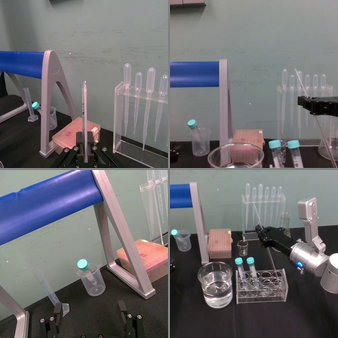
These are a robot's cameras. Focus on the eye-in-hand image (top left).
How far away from the viewer does the spot at pixel <74, 140> sit, in inches? Return JSON. Answer: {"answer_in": 13.8}
Is the spot at pixel <3, 57> at a shallower depth than the spot at pixel <31, 157>? Return JSON. Answer: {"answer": false}
Please tell me the depth of the spot at pixel <5, 154> as seen from the camera. [inches] Return JSON. Answer: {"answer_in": 15.1}
The spot at pixel <20, 88> and the spot at pixel <14, 146>: which of them is farther from the lens? Return JSON. Answer: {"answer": "spot at pixel <20, 88>"}
The spot at pixel <119, 153> is how far from the camera, in inches? Return JSON. Answer: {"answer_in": 14.4}
Could you work out the distance between the spot at pixel <20, 88> and the spot at pixel <5, 154>, in inches? Return JSON. Answer: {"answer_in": 10.6}
